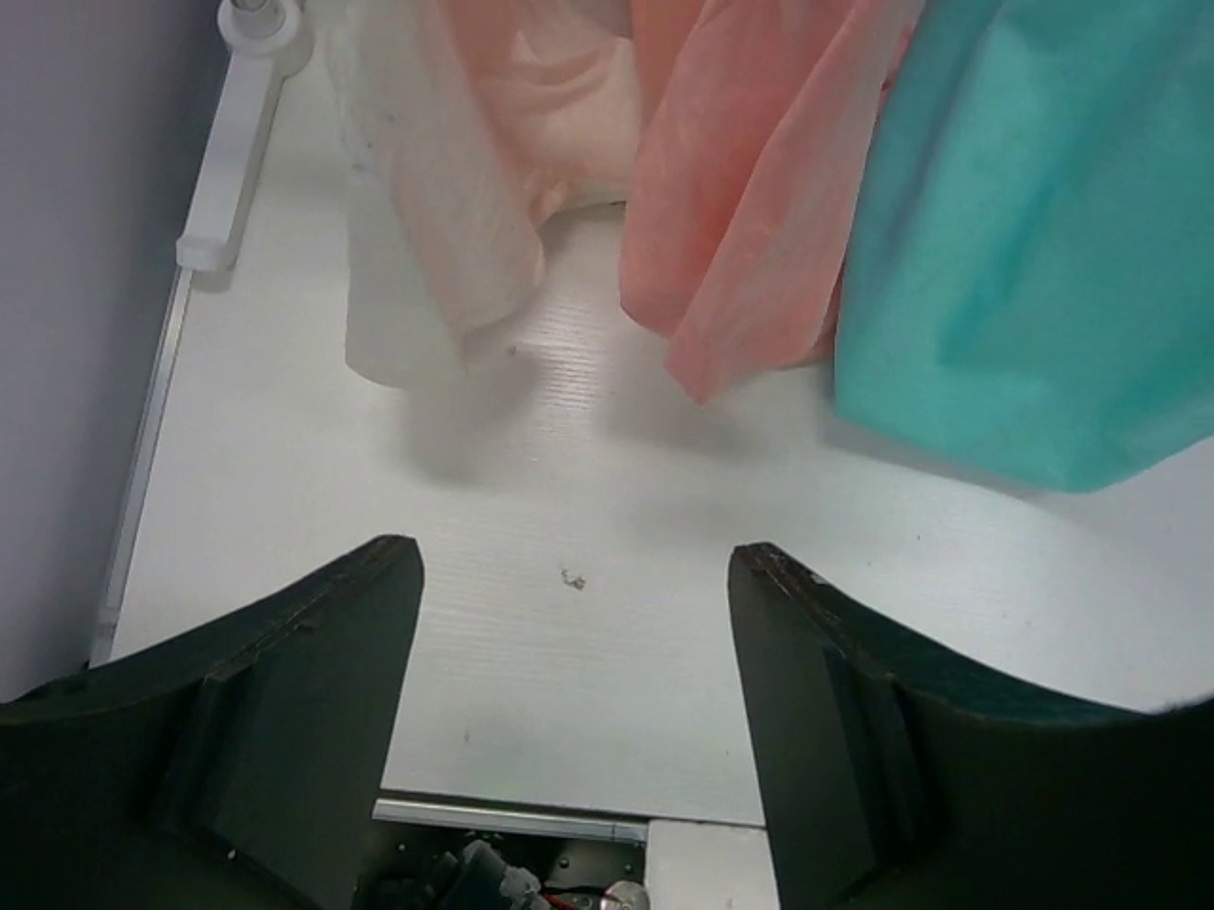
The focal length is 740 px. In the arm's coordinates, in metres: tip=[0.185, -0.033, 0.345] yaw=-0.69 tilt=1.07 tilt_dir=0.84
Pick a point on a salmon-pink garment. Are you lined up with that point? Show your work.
Salmon-pink garment: pixel (723, 292)
Going straight down, the gripper lands at: (553, 589)
Error right in the image ≈ 0.057 m
Error up in the image ≈ 0.102 m
Image right, in the arm's axes = (cos(yaw), sin(yaw)) = (cos(-0.69), sin(-0.69)) = (0.771, -0.637)
Image up, in the arm's axes = (-sin(yaw), cos(yaw)) = (0.637, 0.771)
Move = error right · image right + error up · image up = 0.057 · (0.771, -0.637) + 0.102 · (0.637, 0.771) = (0.109, 0.042) m
Target = tip + move = (0.185, -0.033) + (0.109, 0.042) = (0.294, 0.009) m
Length of the move = √(0.109² + 0.042²) = 0.117 m
Lined up (within 0.02 m)? 0.117 ≥ 0.02, so no
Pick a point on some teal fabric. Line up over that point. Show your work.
Teal fabric: pixel (1027, 327)
Going straight down, the gripper lands at: (553, 589)
Error right in the image ≈ 0.265 m
Error up in the image ≈ 0.146 m
Image right, in the arm's axes = (cos(yaw), sin(yaw)) = (cos(-0.69), sin(-0.69)) = (0.771, -0.637)
Image up, in the arm's axes = (-sin(yaw), cos(yaw)) = (0.637, 0.771)
Move = error right · image right + error up · image up = 0.265 · (0.771, -0.637) + 0.146 · (0.637, 0.771) = (0.297, -0.056) m
Target = tip + move = (0.185, -0.033) + (0.297, -0.056) = (0.482, -0.089) m
Length of the move = √(0.297² + (-0.056)²) = 0.302 m
Lined up to begin with (within 0.02 m)? 0.302 ≥ 0.02, so no
